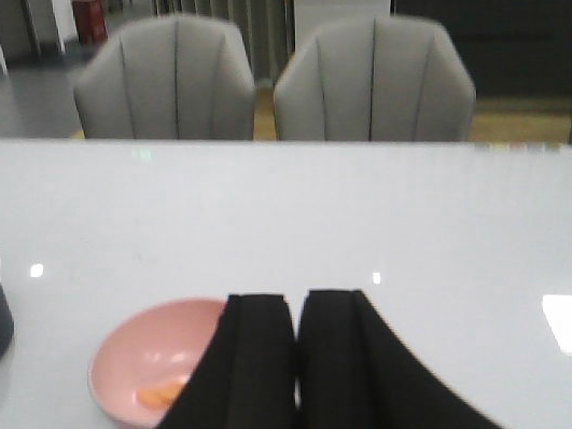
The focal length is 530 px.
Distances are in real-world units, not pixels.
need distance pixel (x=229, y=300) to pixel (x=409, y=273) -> 50.5cm
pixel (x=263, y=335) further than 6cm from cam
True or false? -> True
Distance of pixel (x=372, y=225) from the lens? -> 68.4cm
